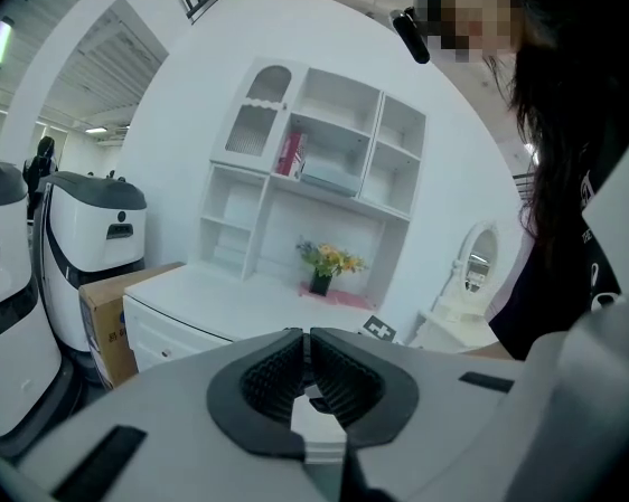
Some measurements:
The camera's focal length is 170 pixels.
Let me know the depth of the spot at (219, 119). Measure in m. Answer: 0.804 m
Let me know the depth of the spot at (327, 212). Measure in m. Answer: 0.968 m
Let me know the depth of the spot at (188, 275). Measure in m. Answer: 0.602 m
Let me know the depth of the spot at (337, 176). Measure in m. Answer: 0.647 m
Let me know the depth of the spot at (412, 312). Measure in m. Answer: 1.157 m
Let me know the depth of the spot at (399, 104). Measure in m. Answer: 0.709 m
